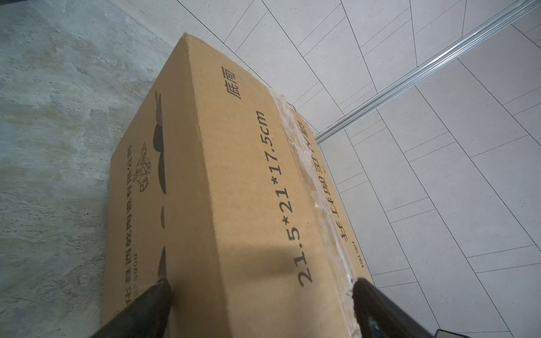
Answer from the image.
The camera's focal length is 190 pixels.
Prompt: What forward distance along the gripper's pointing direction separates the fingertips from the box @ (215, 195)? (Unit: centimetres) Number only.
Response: 1.3

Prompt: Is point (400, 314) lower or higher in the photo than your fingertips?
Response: lower

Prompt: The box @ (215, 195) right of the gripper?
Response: no

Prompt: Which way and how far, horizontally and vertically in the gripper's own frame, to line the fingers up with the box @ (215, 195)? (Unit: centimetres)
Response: 2.0 left / 4.4 up

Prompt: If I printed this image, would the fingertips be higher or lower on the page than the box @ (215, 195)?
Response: lower

